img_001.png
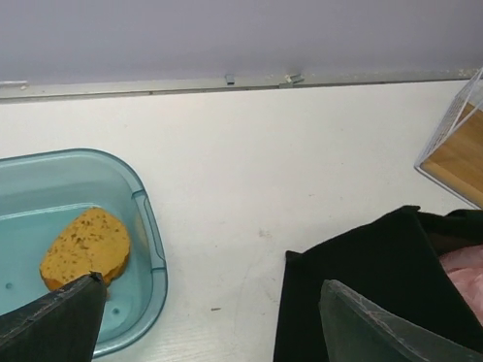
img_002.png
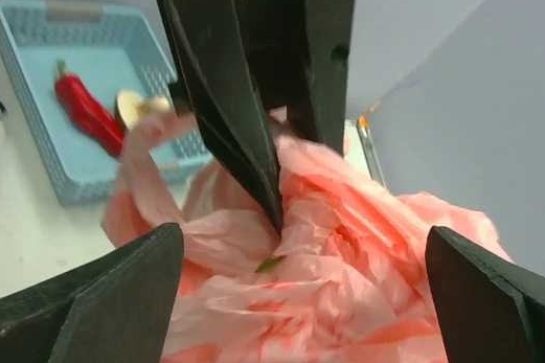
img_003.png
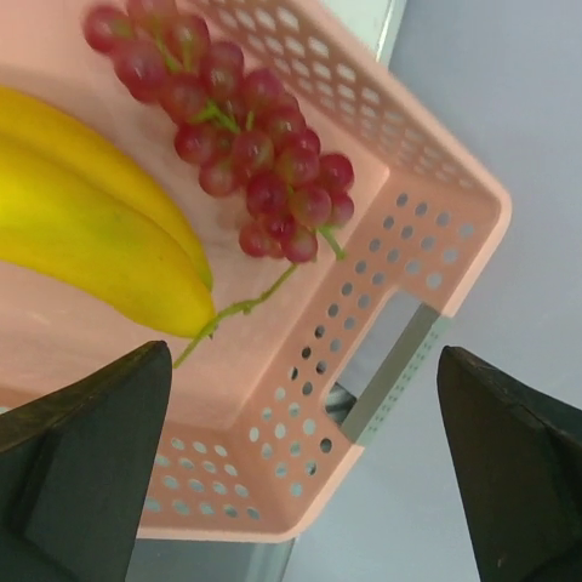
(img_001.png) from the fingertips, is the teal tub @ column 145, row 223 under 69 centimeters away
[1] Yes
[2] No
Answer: 1
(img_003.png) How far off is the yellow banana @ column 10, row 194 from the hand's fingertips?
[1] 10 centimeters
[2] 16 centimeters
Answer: 1
